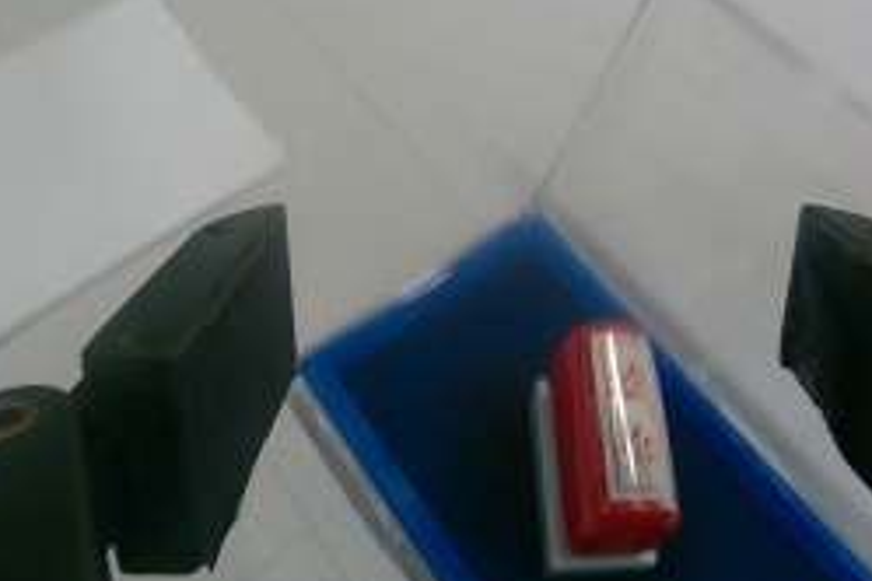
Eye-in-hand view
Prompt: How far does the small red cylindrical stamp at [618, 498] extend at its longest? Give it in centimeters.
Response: 4.9 centimeters

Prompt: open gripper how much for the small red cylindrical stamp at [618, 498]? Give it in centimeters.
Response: 2.4 centimeters

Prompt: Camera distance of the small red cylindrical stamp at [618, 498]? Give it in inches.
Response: 6.1 inches

